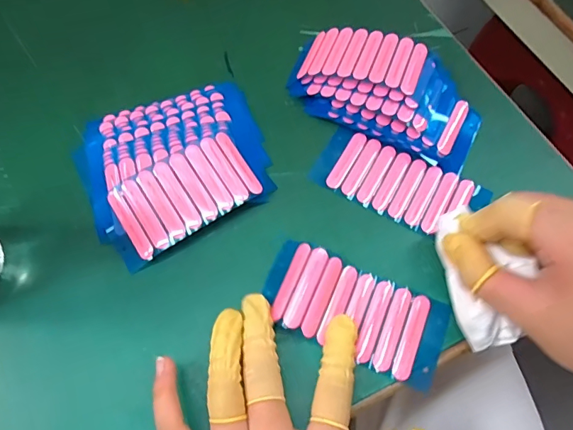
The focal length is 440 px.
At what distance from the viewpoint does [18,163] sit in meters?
0.320

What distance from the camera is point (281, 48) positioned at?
1.212ft

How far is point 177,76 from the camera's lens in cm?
34.9

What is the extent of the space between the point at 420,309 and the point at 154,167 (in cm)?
19.4

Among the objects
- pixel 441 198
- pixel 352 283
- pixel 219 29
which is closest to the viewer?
pixel 352 283

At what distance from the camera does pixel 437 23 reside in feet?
1.227

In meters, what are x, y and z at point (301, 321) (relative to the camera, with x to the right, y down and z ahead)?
(0.009, 0.062, 0.258)

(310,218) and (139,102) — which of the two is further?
(139,102)

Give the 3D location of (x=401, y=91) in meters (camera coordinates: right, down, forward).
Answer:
(0.081, -0.088, 0.310)

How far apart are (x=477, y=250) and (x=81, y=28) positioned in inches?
14.00

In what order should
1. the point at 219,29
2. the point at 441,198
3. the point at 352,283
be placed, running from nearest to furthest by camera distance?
the point at 352,283 → the point at 441,198 → the point at 219,29

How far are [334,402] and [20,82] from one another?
335 mm

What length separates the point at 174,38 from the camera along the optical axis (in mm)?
370

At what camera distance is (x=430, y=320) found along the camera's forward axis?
26.7 cm

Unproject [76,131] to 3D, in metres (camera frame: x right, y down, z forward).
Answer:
(-0.158, -0.062, 0.329)

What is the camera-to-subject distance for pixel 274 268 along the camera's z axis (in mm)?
282

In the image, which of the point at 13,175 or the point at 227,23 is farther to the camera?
the point at 227,23

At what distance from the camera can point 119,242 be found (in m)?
0.288

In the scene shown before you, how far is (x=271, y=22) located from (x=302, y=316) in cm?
26.0

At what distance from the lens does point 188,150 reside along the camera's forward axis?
11.76 inches

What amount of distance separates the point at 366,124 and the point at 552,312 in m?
0.172

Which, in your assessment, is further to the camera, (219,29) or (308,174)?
(219,29)

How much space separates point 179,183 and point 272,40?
0.533 ft
